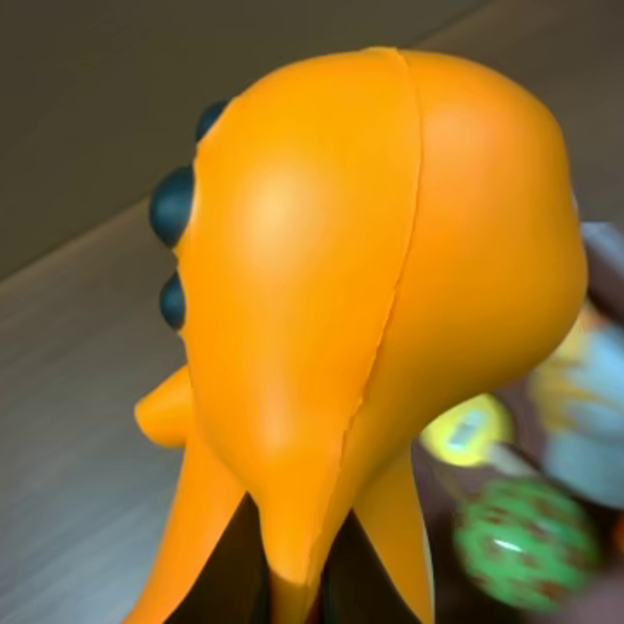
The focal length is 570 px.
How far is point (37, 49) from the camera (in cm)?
36.1
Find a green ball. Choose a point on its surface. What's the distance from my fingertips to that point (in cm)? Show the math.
Where the fingertips would meet: at (296, 512), depth ≈ 9.5 cm
Green ball: at (526, 539), depth ≈ 27.4 cm
Forward = object depth − fingertip depth = 27.4 − 9.5 = 17.9 cm
Right of the fingertips ≈ 11.1 cm
Down from the fingertips ≈ 7.7 cm
Total distance = √(forward² + right² + down²) = √(17.9² + 11.1² + 7.7²) = 22.4 cm
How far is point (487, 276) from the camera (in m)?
0.077
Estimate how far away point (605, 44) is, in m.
0.449
